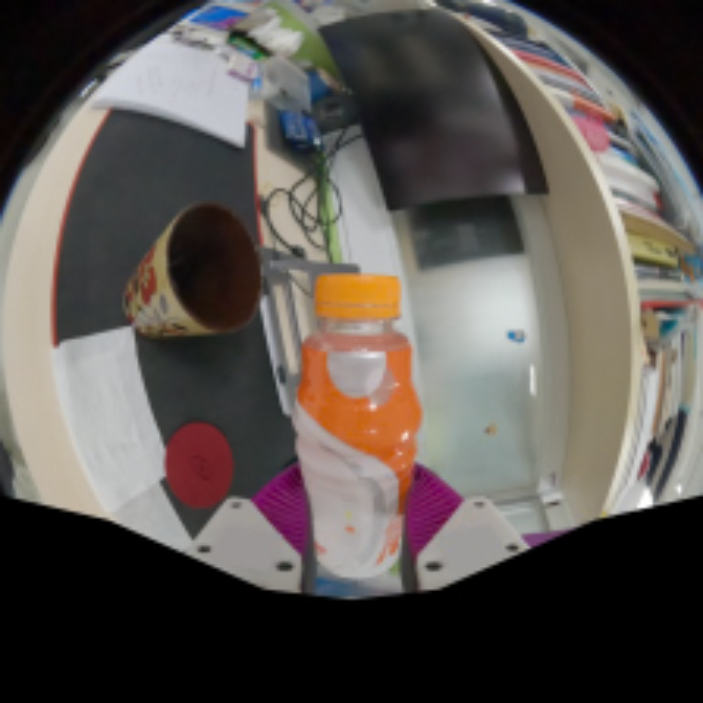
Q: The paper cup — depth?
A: 20.5 cm.
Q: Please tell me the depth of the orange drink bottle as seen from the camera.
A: 9.2 cm.
